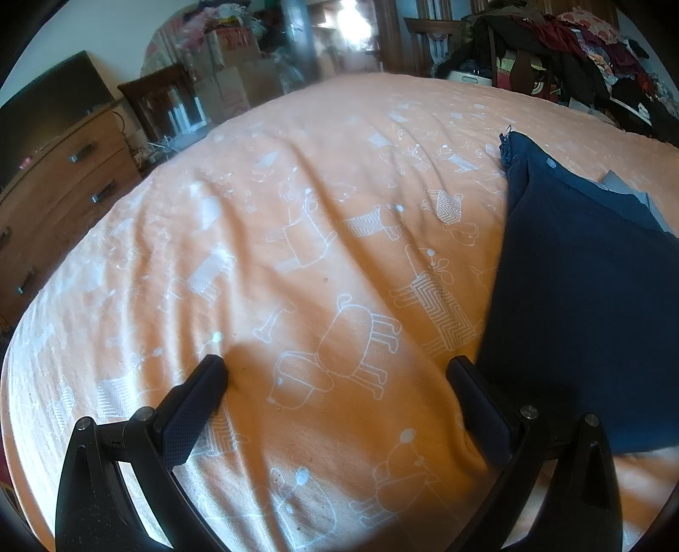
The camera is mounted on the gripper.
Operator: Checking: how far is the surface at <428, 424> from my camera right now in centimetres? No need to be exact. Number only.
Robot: 9
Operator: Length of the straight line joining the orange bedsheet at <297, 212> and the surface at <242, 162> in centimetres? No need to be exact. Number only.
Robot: 16
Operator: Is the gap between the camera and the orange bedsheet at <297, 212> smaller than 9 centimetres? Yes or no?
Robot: no
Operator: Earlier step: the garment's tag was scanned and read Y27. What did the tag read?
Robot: Y27
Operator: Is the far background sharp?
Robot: No, it's somewhat blurry
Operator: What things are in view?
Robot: Bed, printed sheet, navy cloth, wooden drawers, chairs, piled clothes, boxes, gripper
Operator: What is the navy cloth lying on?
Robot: The navy cloth is lying on the orange bedsheet.
